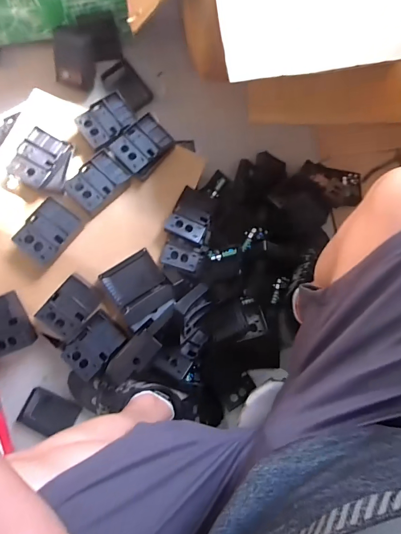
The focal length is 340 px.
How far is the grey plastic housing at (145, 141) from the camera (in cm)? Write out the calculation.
Edges: (122, 165), (162, 127)
Real size ≈ 12.8 cm
Apparent size = sqrt((162 - 122)^2 + (165 - 127)^2) = 55 px
Depth = focal length * real size / apparent size = 340 * 12.8 / 55 = 79.1 cm
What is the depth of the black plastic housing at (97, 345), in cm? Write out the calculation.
Edges: (114, 323), (72, 370)
Real size ≈ 14.2 cm
Apparent size = sqrt((114 - 72)^2 + (370 - 323)^2) = 63 px
Depth = focal length * real size / apparent size = 340 * 14.2 / 63 = 76.6 cm
